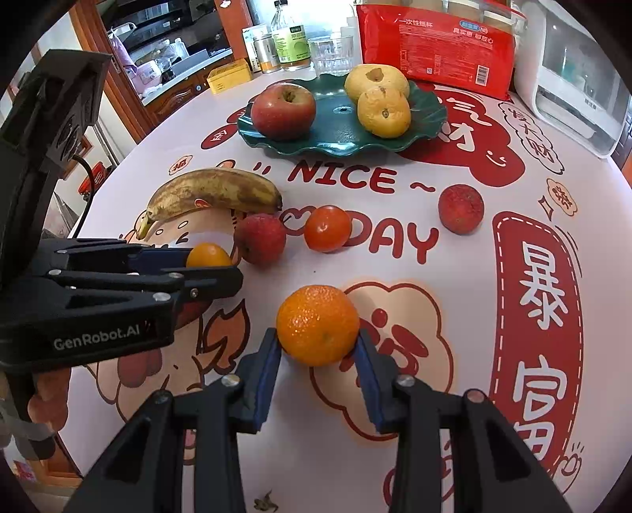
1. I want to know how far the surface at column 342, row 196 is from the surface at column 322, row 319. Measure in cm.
A string stretched from the surface at column 342, row 196 to the surface at column 322, row 319 would measure 11.4cm.
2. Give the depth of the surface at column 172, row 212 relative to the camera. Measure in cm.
Looking through the camera, the surface at column 172, row 212 is about 19.1cm away.
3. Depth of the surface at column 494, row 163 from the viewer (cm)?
The estimated depth of the surface at column 494, row 163 from the camera is 18.0cm.
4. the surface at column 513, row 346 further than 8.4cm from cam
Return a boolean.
True
